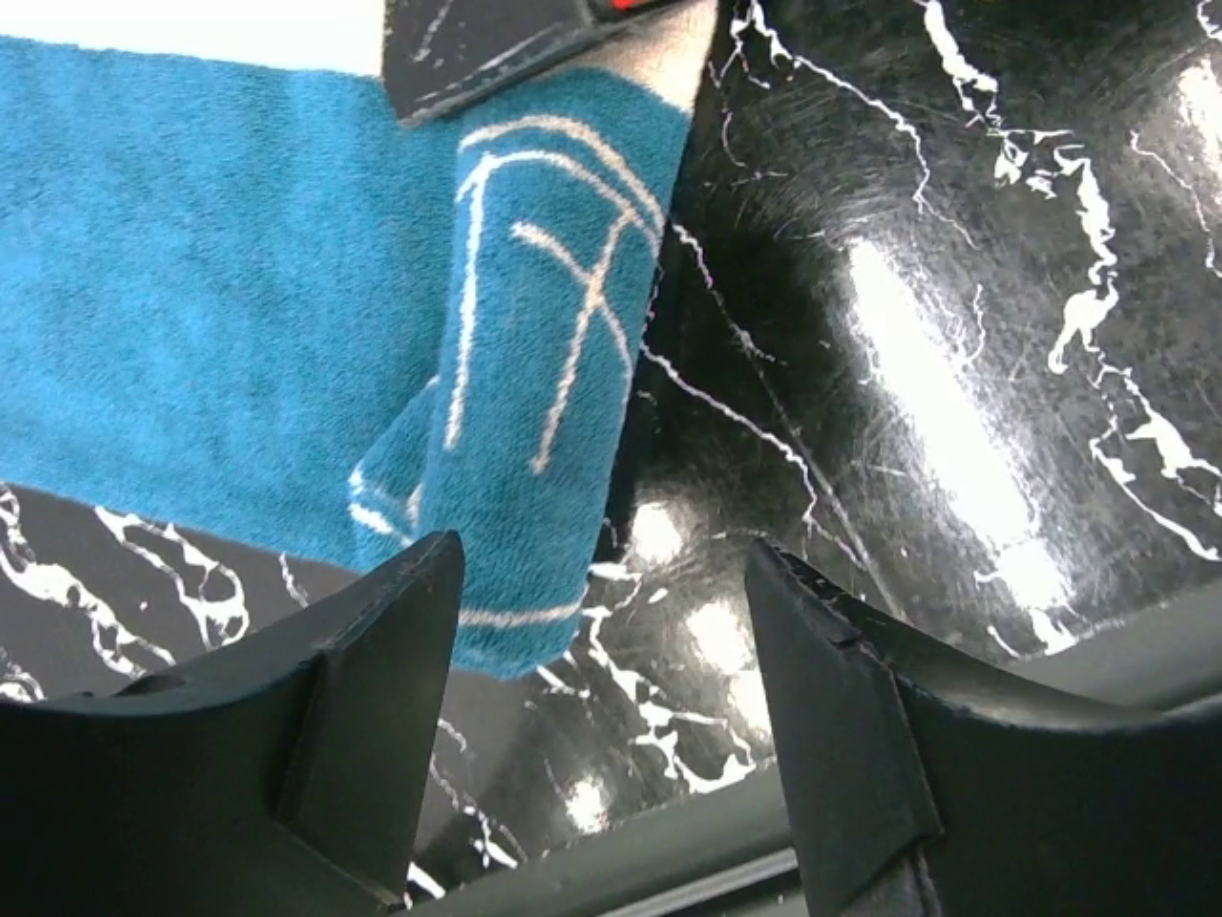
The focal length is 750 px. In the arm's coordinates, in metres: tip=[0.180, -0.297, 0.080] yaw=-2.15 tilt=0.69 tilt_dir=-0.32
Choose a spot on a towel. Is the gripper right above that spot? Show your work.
Towel: at (312, 329)
Going straight down, the gripper lands at: (657, 484)
Offset right in the picture ~ -0.096 m
Offset up in the picture ~ 0.044 m
Picture right, in the arm's axes = (cos(yaw), sin(yaw)) = (cos(-2.15), sin(-2.15)) = (-0.547, -0.837)
Picture up, in the arm's axes = (-sin(yaw), cos(yaw)) = (0.837, -0.547)
Move = offset right * picture right + offset up * picture up = -0.096 * (-0.547, -0.837) + 0.044 * (0.837, -0.547) = (0.089, 0.056) m
New position = tip + move = (0.180, -0.297) + (0.089, 0.056) = (0.269, -0.241) m
Distance to move = sqrt(0.089**2 + 0.056**2) = 0.105 m
Lined up (within 0.02 m)? 0.105 >= 0.02, so no
